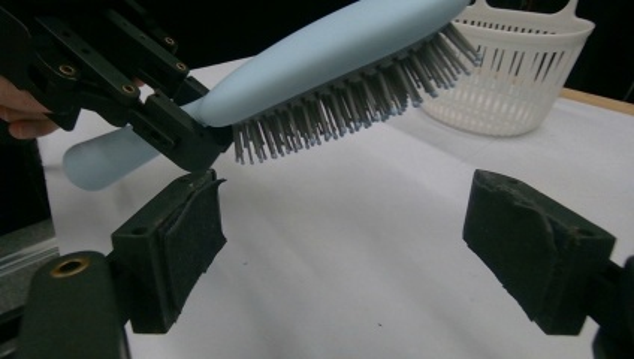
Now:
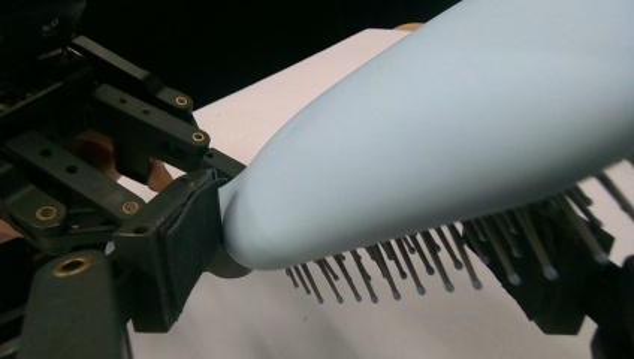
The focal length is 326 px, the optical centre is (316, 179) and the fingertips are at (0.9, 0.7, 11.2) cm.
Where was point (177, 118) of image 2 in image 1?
[166, 50]
